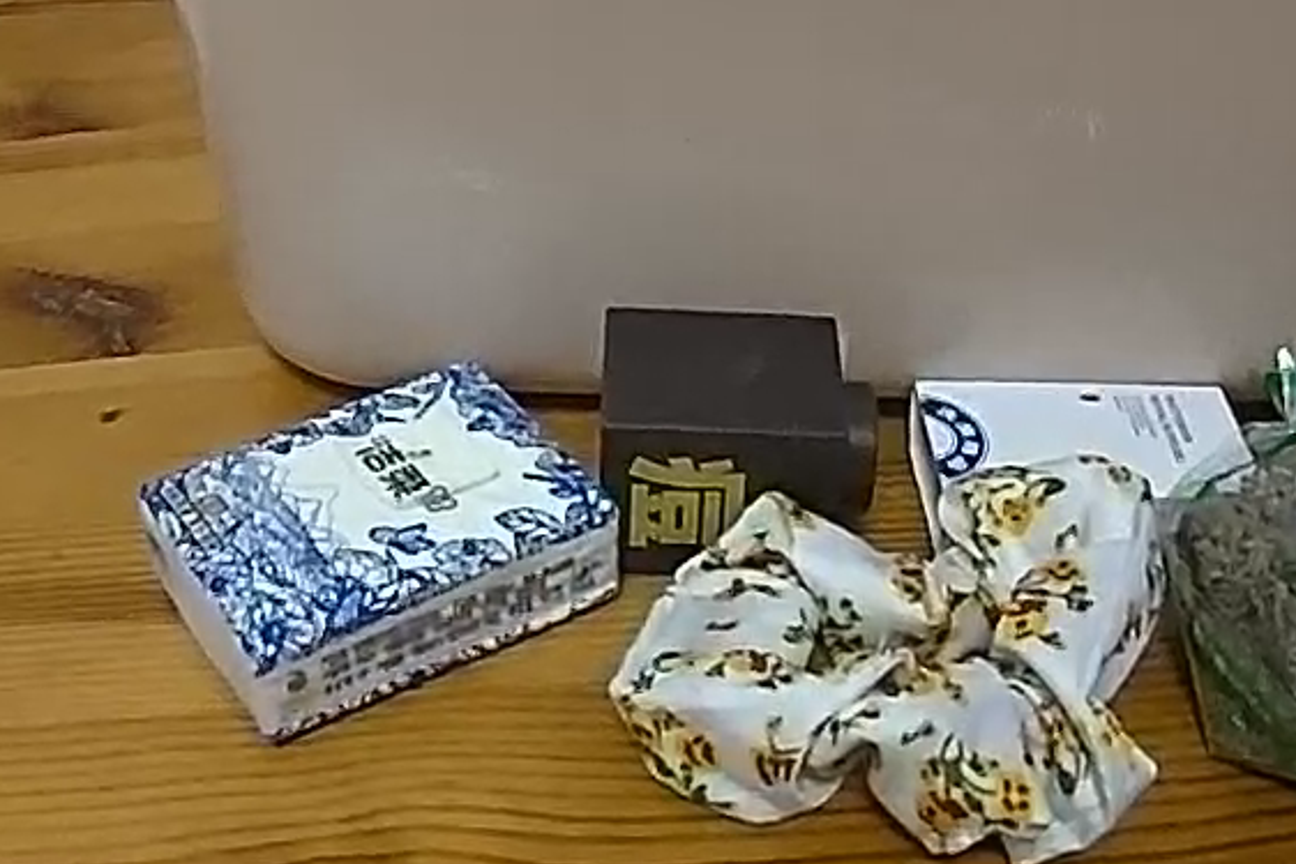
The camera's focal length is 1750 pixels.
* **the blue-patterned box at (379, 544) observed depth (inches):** 10
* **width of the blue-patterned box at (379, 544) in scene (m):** 0.07
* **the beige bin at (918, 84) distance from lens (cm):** 26
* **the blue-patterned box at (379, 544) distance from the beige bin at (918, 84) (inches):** 4
